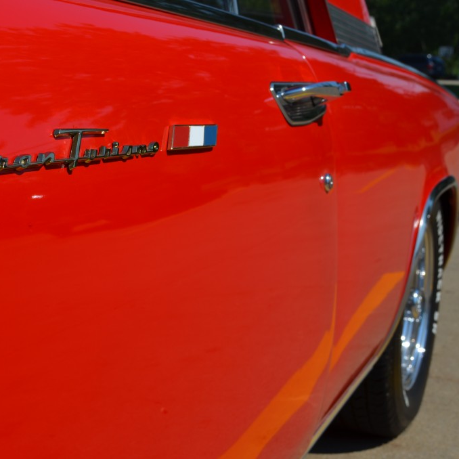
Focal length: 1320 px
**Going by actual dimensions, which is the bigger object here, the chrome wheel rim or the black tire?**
The black tire

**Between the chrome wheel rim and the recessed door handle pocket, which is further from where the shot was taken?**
The chrome wheel rim

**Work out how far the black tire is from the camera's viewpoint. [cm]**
Approx. 286 cm

